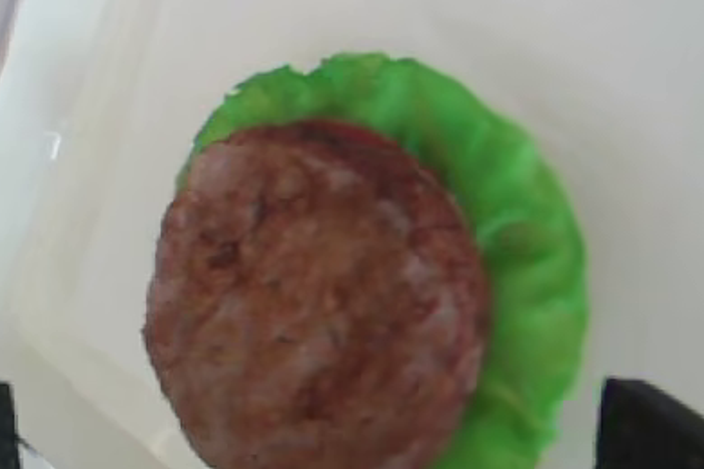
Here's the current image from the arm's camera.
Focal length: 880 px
### how far in front of the tool tip is the meat patty, along the approach
Tell me briefly.
Looking down the gripper's axis, the fingertips are behind the meat patty by 60 millimeters.

### Is the closest approach of the TCP's axis to the meat patty within 30 millimeters? (Y/N)
Y.

